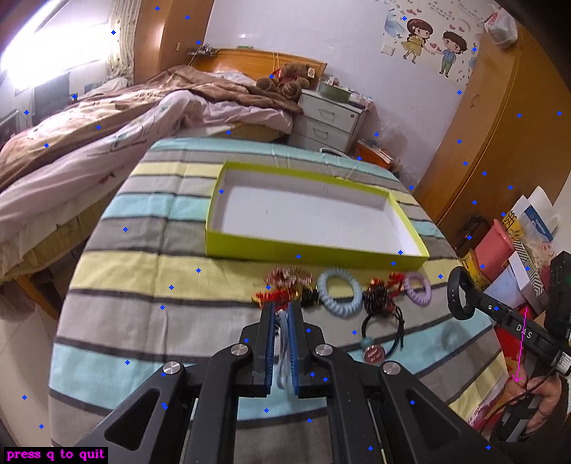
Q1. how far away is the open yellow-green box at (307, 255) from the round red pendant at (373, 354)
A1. 11.7 cm

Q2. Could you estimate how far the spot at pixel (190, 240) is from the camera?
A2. 21.6 cm

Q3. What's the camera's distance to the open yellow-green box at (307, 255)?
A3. 22.1 cm

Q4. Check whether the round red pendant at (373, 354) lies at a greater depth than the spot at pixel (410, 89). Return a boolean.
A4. False

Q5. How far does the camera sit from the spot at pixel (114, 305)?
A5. 14.3 cm

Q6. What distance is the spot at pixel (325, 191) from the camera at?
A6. 33.8 cm

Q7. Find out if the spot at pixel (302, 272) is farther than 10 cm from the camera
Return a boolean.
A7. True

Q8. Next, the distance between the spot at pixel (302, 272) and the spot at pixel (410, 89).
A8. 175.9 cm

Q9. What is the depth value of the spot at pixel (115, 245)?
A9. 18.0 cm

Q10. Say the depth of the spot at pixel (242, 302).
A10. 18.7 cm

